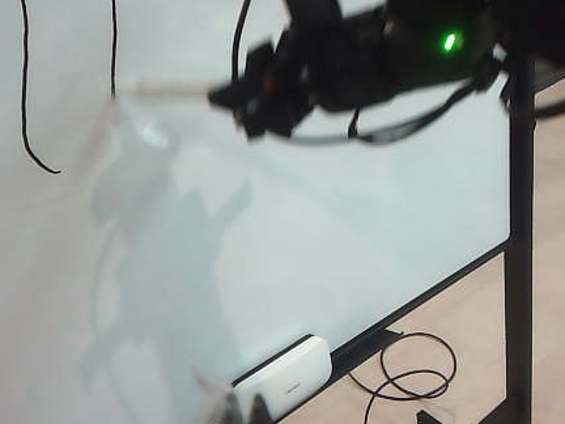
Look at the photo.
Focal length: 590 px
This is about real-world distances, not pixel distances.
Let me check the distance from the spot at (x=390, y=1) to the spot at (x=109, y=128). approximately 283 mm
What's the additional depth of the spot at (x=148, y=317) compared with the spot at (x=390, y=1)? approximately 265 mm
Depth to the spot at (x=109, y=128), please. approximately 508 mm
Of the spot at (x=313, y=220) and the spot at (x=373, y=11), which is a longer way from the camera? the spot at (x=313, y=220)
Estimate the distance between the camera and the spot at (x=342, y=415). approximately 1565 mm
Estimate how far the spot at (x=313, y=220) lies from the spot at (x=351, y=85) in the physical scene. approximately 327 mm
